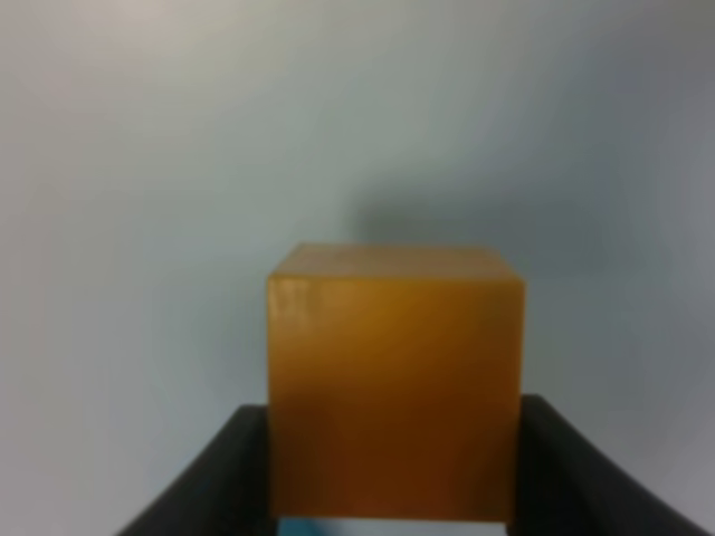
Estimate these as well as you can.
From the viewpoint of this photo, the point at (660,307) is 0.188 metres away.
The distance separating the point at (265,153) and the point at (663,197) is roughly 0.103 metres.
The point at (282,99) lies at roughly 0.162 metres from the camera.
Relative to the camera, the point at (686,285) sits at a depth of 0.185 metres.
The point at (444,184) has a depth from the camera of 0.172 metres.
